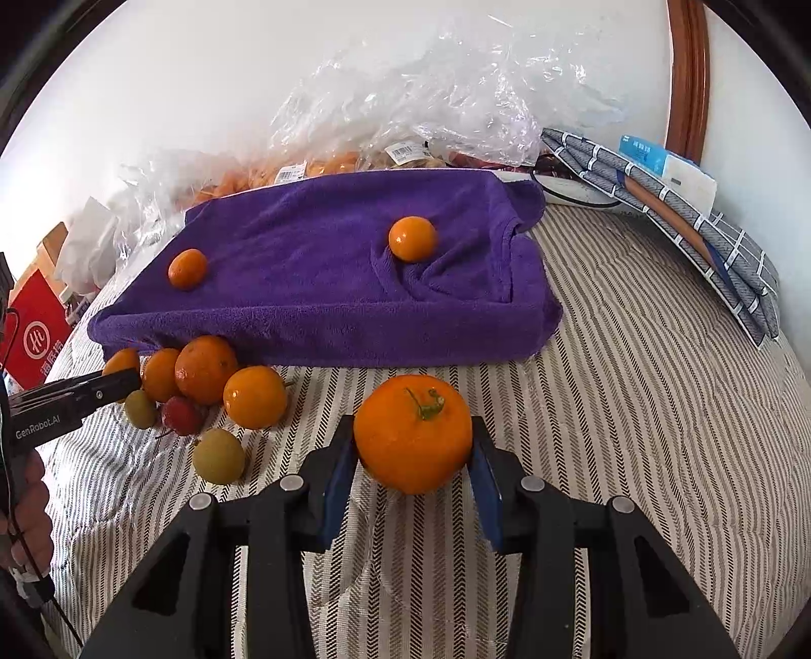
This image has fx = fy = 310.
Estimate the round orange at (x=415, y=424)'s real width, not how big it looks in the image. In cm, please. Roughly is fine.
approx. 4 centimeters
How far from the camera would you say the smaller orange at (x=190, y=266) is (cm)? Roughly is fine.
approx. 22 centimeters
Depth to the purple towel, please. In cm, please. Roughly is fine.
approx. 22 centimeters
